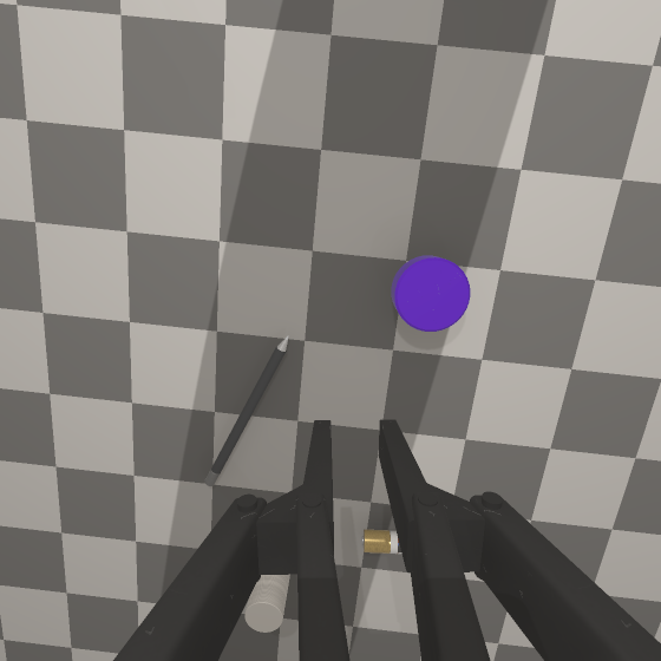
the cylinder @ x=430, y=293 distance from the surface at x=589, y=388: 127 mm
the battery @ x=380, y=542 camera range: 271 mm
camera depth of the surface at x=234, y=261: 240 mm
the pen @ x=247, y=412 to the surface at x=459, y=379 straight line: 138 mm
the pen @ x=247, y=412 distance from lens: 257 mm
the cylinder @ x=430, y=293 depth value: 219 mm
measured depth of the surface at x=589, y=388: 251 mm
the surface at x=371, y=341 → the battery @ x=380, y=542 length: 139 mm
